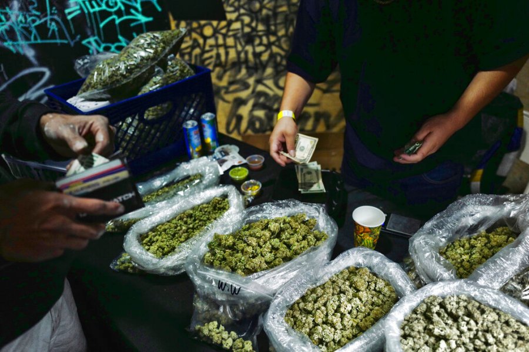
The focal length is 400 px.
bigger (the blue plastic crate at pixel (143,129) or the paper cup at pixel (367,226)): The blue plastic crate
the silver energy drink can at pixel (210,131) width: 5 cm
the silver energy drink can at pixel (210,131) length: 12 cm
the blue plastic crate at pixel (143,129) z-depth: 116 cm
far object the silver energy drink can at pixel (210,131) vs the paper cup at pixel (367,226): The silver energy drink can
